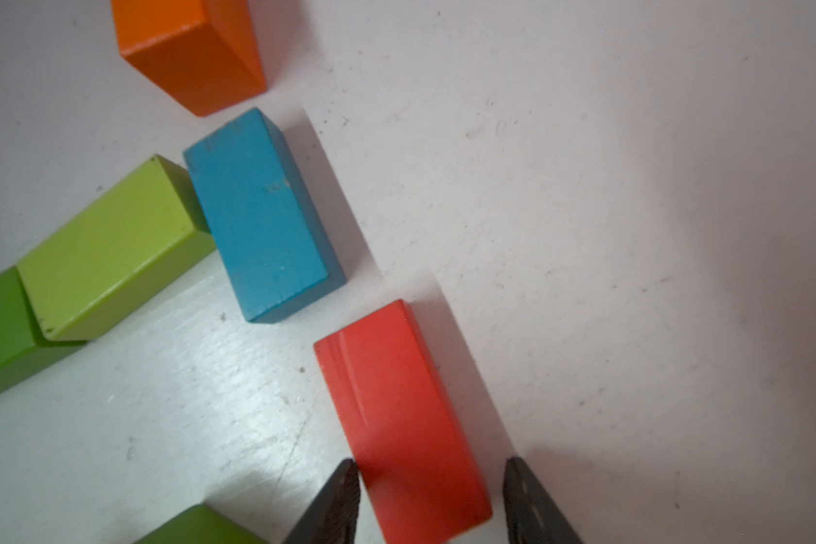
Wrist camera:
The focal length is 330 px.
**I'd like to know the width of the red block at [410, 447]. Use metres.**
approx. 0.030 m

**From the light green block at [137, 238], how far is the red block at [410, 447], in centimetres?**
approx. 10.7 cm

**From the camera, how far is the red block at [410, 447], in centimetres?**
approx. 9.0 cm

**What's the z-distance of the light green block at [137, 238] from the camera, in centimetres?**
approx. 10.6 cm

